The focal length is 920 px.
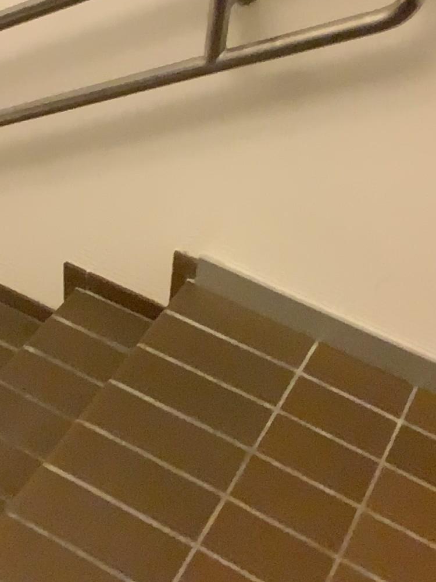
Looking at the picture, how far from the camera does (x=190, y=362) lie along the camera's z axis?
1795 millimetres

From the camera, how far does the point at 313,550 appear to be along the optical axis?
1.53m

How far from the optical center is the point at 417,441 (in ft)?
5.63

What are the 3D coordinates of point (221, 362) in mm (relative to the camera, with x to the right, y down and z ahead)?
(7, 137, 1795)

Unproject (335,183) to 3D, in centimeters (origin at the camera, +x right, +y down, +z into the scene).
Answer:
(20, -19, 160)

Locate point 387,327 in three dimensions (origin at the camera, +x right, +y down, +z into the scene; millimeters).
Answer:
(318, 68, 1749)

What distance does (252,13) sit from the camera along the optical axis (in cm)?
147

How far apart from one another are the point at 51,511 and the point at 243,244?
0.61 meters

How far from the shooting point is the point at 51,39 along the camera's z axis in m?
1.70

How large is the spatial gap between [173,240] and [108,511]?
0.58 metres

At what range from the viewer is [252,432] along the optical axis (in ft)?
5.52

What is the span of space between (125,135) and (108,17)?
25cm

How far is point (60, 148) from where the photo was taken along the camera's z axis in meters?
1.89

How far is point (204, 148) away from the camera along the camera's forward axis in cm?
170

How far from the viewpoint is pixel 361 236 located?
5.39 feet
